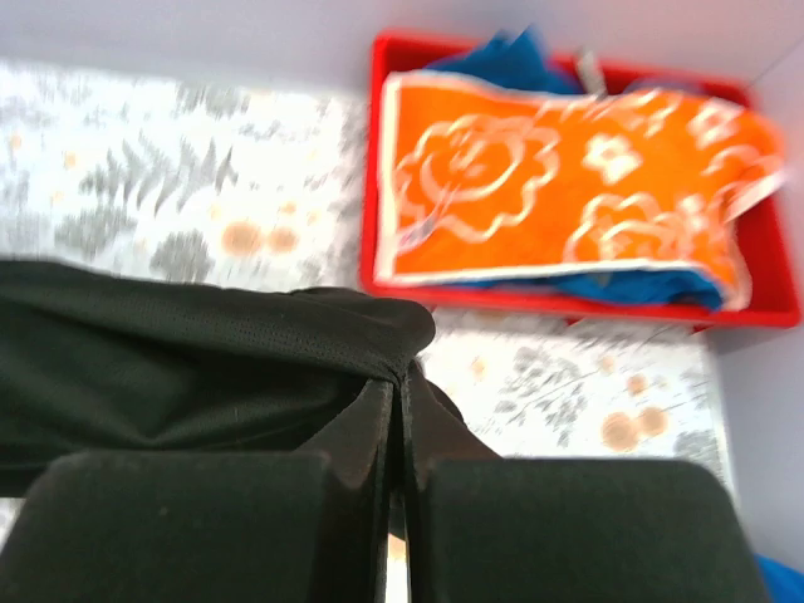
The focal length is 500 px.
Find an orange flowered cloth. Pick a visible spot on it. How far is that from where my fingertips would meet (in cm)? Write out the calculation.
Where the fingertips would meet: at (397, 370), depth ≈ 14.9 cm
Orange flowered cloth: at (506, 182), depth ≈ 44.4 cm
Forward = object depth - fingertip depth = 44.4 - 14.9 = 29.5 cm
Right of the fingertips ≈ 9.5 cm
Down from the fingertips ≈ -13.1 cm
Distance = √(forward² + right² + down²) = √(29.5² + 9.5² + (-13.1)²) = 33.6 cm
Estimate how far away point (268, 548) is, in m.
0.030
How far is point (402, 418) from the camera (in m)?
0.101
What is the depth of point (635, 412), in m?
0.505
